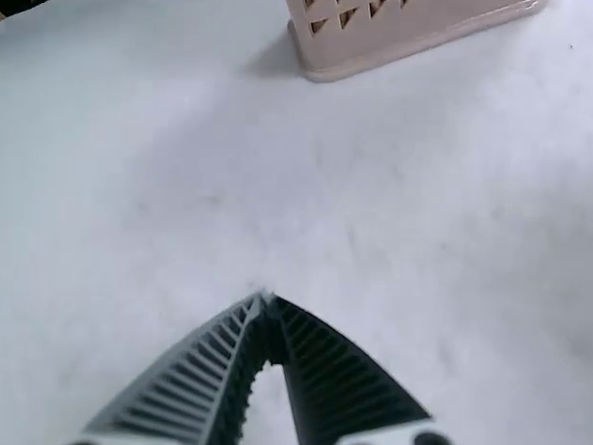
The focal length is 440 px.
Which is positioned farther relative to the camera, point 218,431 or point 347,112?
point 347,112

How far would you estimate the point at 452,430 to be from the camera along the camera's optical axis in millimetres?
148

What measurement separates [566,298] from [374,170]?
0.276 feet

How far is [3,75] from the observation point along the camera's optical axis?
26.8 cm

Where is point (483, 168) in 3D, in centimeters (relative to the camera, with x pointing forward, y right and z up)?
(18.1, 7.6, 2.2)

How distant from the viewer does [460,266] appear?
16.7 centimetres

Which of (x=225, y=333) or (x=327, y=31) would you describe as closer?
(x=225, y=333)

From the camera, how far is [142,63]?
0.803 ft

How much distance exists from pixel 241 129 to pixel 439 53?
0.100 meters

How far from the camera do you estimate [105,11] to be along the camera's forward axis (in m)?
0.270

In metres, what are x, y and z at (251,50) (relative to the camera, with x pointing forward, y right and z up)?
(0.232, -0.024, 0.091)

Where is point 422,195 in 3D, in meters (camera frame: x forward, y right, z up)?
(0.181, 0.051, 0.011)

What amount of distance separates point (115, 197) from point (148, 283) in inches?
2.02

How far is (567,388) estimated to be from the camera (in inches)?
5.74

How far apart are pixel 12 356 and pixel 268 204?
0.424 feet

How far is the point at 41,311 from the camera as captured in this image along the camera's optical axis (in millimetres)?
195

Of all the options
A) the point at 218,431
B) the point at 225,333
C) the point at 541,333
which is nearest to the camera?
the point at 218,431

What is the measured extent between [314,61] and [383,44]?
0.034 metres

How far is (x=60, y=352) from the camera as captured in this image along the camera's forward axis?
0.184 metres

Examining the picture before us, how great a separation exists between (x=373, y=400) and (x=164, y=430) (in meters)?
0.042

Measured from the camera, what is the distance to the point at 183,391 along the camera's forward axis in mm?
92

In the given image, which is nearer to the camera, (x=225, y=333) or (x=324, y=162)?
(x=225, y=333)

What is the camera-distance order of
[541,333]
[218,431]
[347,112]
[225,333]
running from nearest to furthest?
[218,431]
[225,333]
[541,333]
[347,112]
